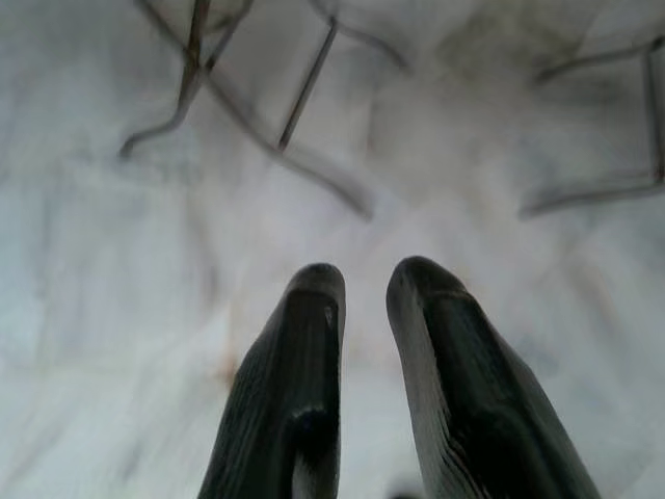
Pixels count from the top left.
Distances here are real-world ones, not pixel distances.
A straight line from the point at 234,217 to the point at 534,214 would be 63 cm long.
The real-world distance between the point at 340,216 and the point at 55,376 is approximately 63 cm.
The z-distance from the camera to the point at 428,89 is 103 cm.
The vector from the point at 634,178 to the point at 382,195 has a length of 53 cm.
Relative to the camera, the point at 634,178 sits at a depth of 89 cm.
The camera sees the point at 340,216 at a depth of 89 cm.
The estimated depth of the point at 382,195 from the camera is 90 cm.
